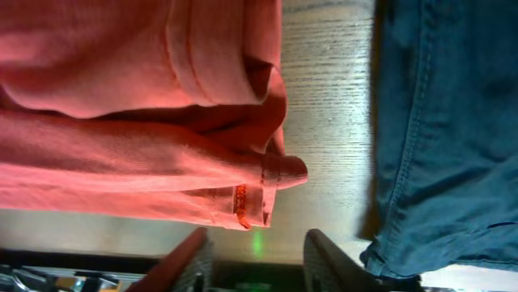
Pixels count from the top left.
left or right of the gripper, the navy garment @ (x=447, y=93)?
To grasp the navy garment @ (x=447, y=93), the jaws have to slide right.

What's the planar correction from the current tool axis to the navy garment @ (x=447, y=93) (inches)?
The in-plane displacement from the gripper axis to the navy garment @ (x=447, y=93) amounts to 2.2 inches to the right and 2.1 inches up.

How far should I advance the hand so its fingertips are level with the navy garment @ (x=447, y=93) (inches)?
Along the tool axis, the navy garment @ (x=447, y=93) sits beyond the tool tip by 0.2 inches.

